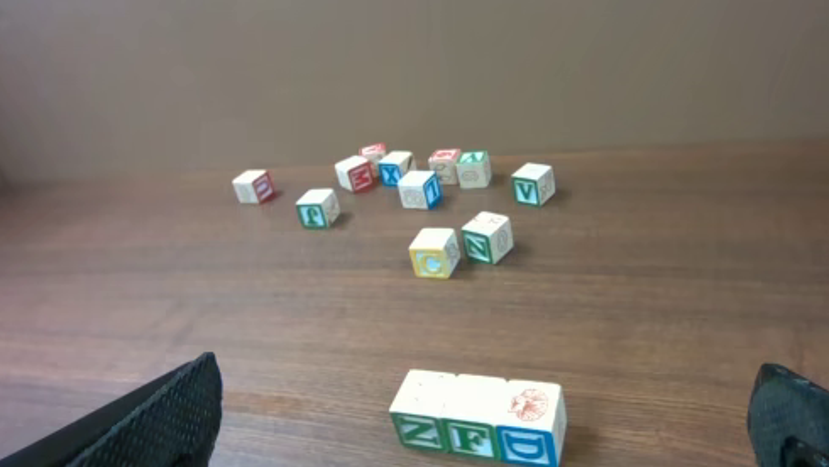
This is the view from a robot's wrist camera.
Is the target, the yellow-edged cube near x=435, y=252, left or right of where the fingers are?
left
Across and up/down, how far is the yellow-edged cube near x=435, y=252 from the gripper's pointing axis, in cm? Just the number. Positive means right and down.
[-4.1, 15.7]
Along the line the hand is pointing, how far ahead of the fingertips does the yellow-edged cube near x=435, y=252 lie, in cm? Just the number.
30.5
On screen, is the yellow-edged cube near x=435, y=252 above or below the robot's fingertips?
above
